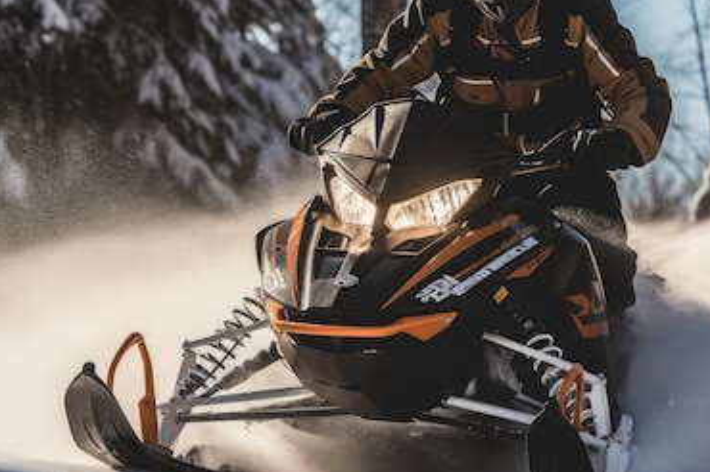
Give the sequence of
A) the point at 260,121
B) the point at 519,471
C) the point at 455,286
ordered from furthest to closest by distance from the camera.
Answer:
the point at 260,121 > the point at 519,471 > the point at 455,286

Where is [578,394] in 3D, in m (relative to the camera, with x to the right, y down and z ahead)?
(0.66, 0.47, 3.82)

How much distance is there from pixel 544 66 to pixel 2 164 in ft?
38.2

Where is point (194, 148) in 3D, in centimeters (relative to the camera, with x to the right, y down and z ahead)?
(-227, -124, 1853)

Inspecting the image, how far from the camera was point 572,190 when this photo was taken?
4790 millimetres

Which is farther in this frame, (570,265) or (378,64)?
(378,64)

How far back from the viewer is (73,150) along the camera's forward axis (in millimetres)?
17134

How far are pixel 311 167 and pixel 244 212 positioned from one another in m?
1.45

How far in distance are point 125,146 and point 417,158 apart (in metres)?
13.9

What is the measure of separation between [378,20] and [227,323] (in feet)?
18.4

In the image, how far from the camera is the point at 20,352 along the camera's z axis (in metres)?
7.21

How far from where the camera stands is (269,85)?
19.8 meters

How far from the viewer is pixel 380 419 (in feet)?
12.8

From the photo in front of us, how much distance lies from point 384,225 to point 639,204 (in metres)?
49.8

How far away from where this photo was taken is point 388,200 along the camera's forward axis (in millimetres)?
3966

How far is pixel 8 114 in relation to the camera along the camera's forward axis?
16402 mm

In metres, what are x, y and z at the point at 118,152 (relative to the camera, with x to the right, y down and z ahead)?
(-3.17, -1.11, 17.48)

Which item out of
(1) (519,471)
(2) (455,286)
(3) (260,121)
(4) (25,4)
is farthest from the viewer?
(3) (260,121)

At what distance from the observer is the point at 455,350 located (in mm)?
3790

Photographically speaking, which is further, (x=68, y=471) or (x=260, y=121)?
(x=260, y=121)

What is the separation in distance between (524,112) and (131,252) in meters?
3.70

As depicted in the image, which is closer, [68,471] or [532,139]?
[68,471]

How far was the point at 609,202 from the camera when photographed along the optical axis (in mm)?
4928
